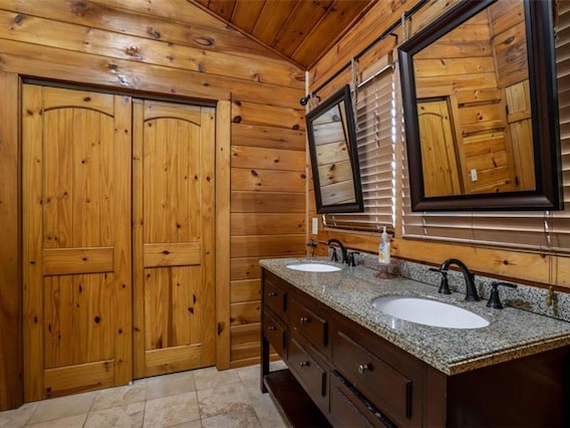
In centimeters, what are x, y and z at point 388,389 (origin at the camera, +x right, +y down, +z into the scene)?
(29, 49, 88)

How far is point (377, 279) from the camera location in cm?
152

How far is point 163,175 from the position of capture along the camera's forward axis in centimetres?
233

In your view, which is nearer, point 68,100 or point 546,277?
point 546,277

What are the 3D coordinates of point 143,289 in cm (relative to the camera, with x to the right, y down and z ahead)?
(-100, 54, 228)

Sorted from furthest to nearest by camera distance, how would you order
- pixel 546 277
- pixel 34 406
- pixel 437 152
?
1. pixel 34 406
2. pixel 437 152
3. pixel 546 277

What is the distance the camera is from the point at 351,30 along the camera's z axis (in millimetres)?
2071

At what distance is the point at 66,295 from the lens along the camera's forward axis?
212 centimetres

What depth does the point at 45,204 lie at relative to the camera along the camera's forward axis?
208 cm

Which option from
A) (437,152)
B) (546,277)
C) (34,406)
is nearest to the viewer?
(546,277)

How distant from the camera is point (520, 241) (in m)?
1.07

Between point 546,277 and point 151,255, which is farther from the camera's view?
point 151,255

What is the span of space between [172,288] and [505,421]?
209cm

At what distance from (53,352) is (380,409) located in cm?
215

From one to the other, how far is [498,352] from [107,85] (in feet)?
8.12

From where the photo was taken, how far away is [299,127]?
2.65 meters

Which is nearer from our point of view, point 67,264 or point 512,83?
point 512,83

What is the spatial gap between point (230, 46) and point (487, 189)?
2.10 meters

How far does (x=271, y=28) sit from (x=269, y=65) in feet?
0.89

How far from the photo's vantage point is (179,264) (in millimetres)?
2361

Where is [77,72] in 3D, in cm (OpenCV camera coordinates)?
(-132, -90, 208)

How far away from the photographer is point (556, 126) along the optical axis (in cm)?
88

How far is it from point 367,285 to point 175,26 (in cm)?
220
